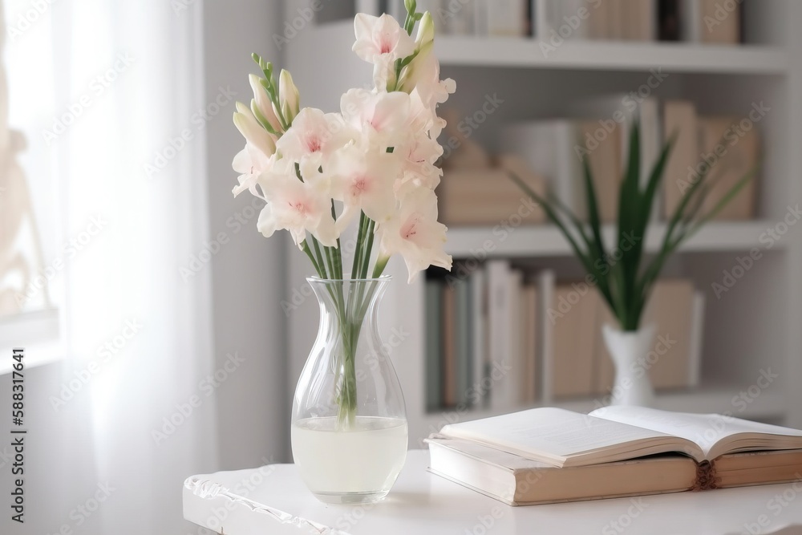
The book page located at (563,436) is at a depth of 1.43 metres.
The clear glass vase located at (349,399) is at a depth of 1.35 metres.
The white ceramic pot is at a depth of 2.08 metres.
The clear glass vase located at (349,399) has a width of 0.10 metres.
Straight-line distance, the clear glass vase located at (349,399) to the book page located at (563,436): 0.23 metres.
Taking the clear glass vase located at (349,399) and the book page located at (563,436) at their real sizes, the bigger is the book page.
